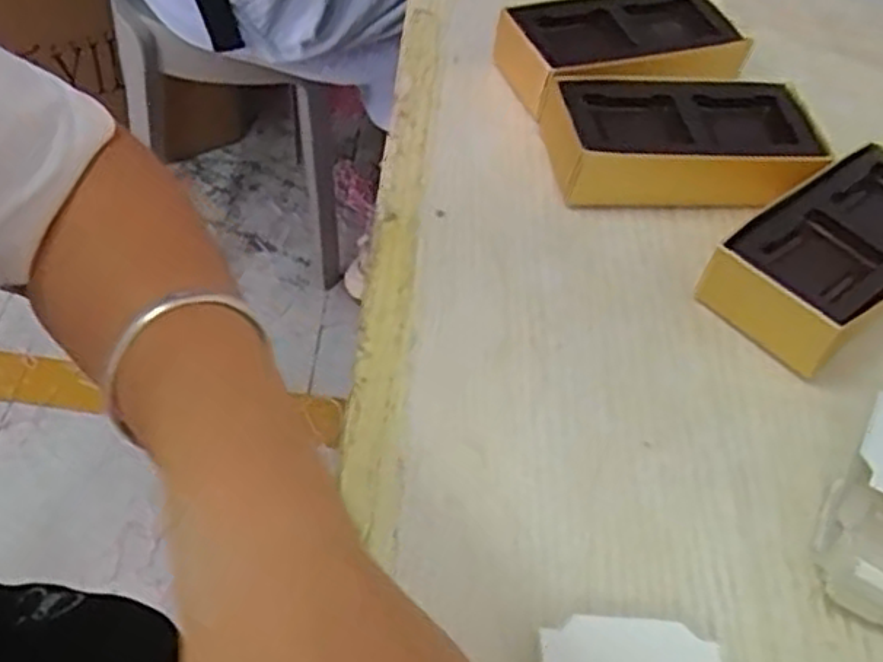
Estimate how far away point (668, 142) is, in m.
0.377
